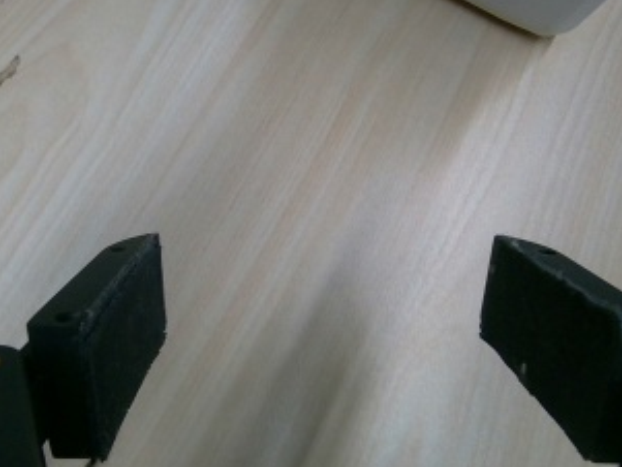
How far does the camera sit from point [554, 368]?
roughly 8.2cm

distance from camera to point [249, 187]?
roughly 16.7cm

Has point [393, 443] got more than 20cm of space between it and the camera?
nope

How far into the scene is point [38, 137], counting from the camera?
roughly 16.1cm

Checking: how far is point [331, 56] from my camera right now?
roughly 18.5cm

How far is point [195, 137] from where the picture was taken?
roughly 16.9cm

